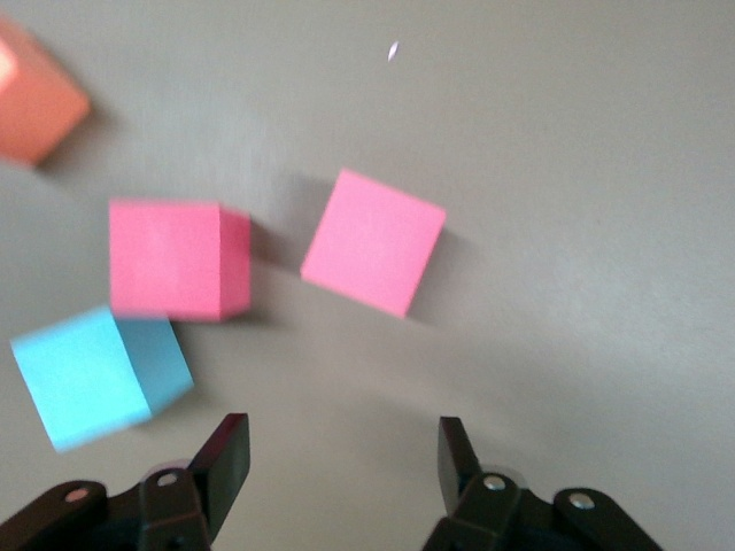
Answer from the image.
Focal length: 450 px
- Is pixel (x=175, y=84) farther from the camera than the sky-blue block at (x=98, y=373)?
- Yes.
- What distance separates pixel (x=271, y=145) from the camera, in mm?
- Approx. 289 millimetres.
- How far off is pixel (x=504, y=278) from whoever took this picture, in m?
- Approx. 0.30 metres.
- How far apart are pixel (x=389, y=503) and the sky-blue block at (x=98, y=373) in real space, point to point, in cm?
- Approx. 20 centimetres.
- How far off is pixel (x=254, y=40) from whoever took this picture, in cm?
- Approx. 28 centimetres.
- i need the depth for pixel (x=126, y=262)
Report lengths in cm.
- Approx. 23 centimetres.
